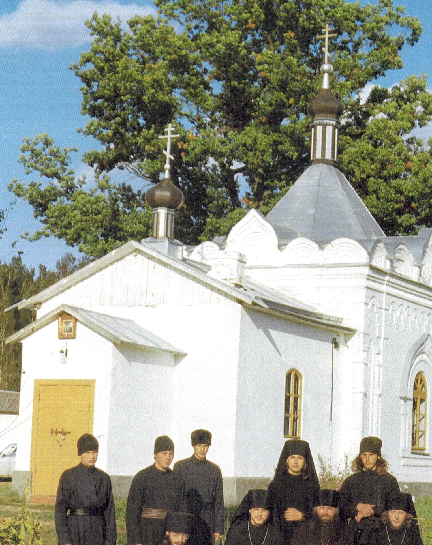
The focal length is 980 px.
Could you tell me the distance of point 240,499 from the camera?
15.9m

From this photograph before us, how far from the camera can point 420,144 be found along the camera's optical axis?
1138 inches

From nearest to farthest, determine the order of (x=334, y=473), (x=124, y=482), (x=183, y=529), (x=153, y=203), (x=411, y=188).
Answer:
1. (x=183, y=529)
2. (x=124, y=482)
3. (x=334, y=473)
4. (x=153, y=203)
5. (x=411, y=188)

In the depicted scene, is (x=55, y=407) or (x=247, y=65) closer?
(x=55, y=407)

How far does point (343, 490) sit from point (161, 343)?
857 cm

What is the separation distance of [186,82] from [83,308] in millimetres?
14611

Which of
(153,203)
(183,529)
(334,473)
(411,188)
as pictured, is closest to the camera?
(183,529)

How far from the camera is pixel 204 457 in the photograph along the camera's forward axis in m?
9.33

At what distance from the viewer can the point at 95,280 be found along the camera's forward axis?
60.4ft

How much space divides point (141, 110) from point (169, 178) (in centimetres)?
719

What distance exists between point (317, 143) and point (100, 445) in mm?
12383

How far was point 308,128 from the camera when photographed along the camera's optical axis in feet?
95.0

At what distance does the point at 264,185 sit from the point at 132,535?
2365 cm

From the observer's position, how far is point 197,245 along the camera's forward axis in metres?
26.5

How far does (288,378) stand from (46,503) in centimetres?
497

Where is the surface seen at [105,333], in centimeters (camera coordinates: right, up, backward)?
(-175, -97, -1549)

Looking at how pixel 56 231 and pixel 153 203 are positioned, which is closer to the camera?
pixel 153 203

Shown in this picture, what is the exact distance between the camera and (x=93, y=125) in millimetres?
30385

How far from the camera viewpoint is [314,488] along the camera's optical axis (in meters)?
8.12

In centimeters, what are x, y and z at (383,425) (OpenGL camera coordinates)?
(346, -316, -2000)

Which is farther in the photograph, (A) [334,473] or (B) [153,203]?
(B) [153,203]

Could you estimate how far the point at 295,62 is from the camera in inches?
1146

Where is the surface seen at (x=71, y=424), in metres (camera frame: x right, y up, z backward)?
(-2.31, -2.43, -15.68)
